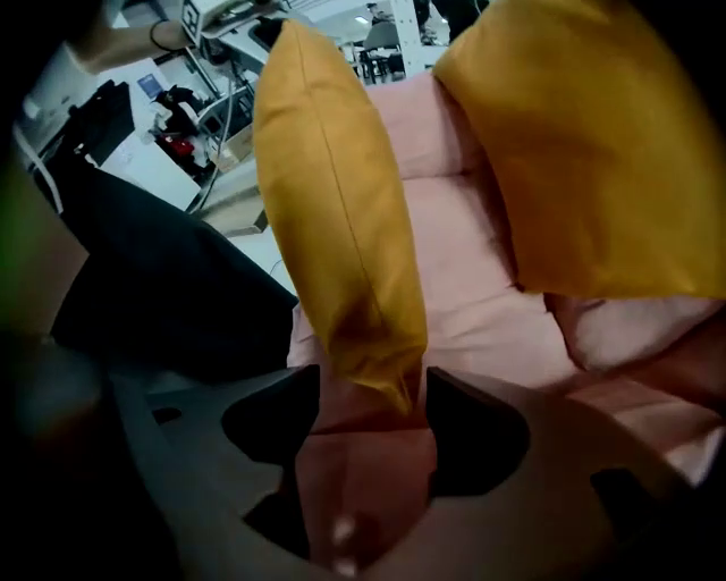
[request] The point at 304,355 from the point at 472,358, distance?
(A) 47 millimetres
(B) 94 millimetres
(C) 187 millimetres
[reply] C
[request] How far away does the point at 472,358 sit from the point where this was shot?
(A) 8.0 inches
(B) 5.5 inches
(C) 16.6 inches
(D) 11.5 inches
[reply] B
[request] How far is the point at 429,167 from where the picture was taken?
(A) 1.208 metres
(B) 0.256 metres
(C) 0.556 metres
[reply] B
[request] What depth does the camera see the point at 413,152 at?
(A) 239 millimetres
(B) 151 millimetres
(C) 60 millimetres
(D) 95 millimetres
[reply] A
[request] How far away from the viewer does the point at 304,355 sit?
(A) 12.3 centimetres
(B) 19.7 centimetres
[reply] B
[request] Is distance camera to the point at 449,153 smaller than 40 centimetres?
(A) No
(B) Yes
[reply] B
